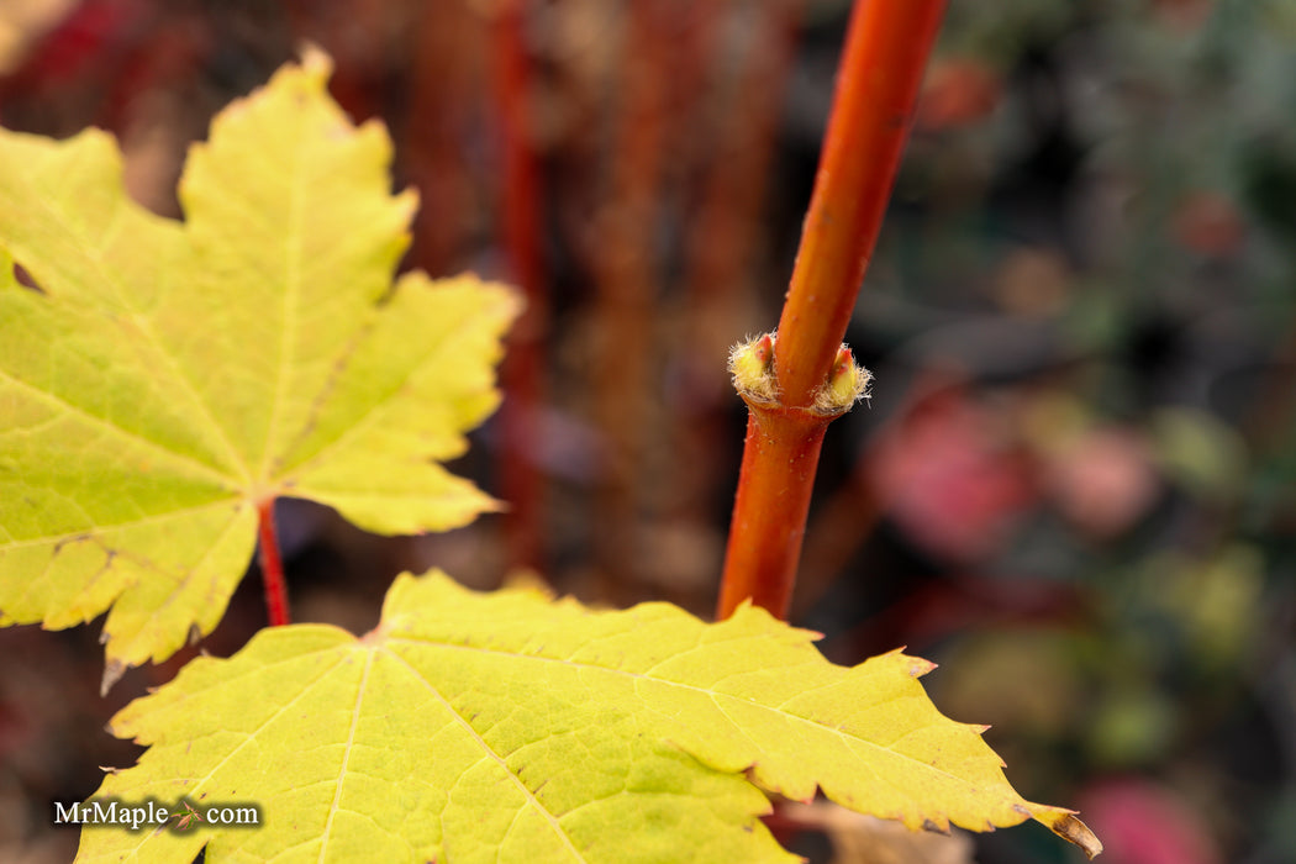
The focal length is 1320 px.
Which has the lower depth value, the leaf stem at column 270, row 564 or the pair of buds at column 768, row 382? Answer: From the camera's viewpoint, the closer of the leaf stem at column 270, row 564 and the pair of buds at column 768, row 382 is the pair of buds.
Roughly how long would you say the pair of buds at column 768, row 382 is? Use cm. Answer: At full length, the pair of buds at column 768, row 382 measures close to 1.0 cm.
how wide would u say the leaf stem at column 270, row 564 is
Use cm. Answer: The leaf stem at column 270, row 564 measures 0.2 cm across.
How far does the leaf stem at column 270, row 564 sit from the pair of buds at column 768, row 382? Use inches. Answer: Measured point to point, the pair of buds at column 768, row 382 and the leaf stem at column 270, row 564 are 2.1 in apart.
